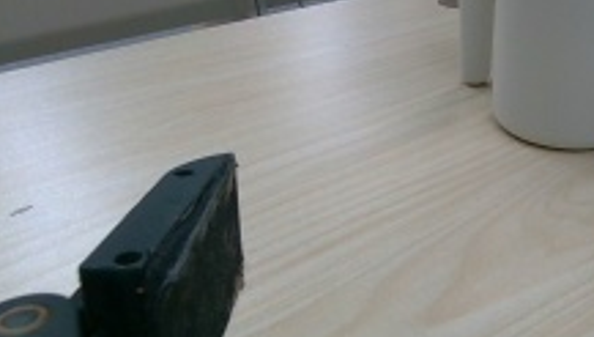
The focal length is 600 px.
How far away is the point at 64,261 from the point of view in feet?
0.754

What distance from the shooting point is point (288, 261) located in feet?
0.704

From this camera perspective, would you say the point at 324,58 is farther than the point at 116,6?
No

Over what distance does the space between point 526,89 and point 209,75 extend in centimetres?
20.8

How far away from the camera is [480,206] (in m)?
0.231

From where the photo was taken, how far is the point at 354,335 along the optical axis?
0.181 m

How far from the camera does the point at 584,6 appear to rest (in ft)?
0.729

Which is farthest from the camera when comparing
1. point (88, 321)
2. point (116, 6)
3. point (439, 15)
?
point (116, 6)

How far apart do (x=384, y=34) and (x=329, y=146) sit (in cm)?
17.8

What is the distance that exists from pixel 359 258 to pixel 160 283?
5.71 inches

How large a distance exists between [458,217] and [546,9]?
9.4 centimetres

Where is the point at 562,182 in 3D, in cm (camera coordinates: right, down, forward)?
(11.2, 0.6, 23.8)

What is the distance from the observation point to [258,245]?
0.739 ft

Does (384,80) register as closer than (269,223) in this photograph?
No

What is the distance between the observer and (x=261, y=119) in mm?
323

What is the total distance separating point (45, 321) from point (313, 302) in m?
0.133

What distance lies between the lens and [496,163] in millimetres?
259

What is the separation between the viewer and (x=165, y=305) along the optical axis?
0.073 metres

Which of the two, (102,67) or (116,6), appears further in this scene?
(116,6)

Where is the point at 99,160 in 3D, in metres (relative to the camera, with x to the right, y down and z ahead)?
(-0.092, -0.004, 0.298)

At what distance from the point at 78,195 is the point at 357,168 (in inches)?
4.78

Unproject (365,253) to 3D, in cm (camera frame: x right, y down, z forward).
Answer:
(2.5, 3.0, 21.4)

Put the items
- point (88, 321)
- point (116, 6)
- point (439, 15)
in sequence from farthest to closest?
1. point (116, 6)
2. point (439, 15)
3. point (88, 321)
